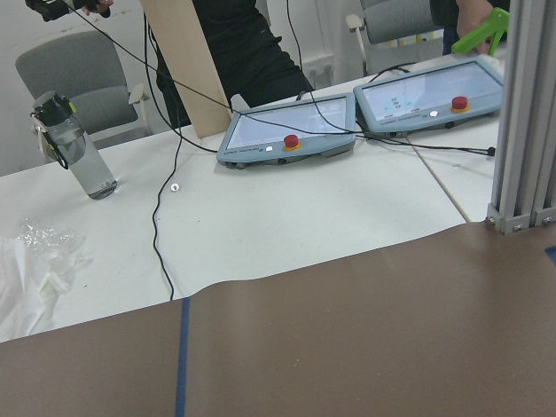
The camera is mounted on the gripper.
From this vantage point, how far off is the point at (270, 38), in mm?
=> 1266
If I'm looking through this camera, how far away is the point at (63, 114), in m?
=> 0.81
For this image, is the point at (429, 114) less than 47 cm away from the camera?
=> No
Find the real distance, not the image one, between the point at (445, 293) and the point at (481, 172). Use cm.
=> 35
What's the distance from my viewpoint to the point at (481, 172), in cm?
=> 69
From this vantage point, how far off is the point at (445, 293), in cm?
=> 42
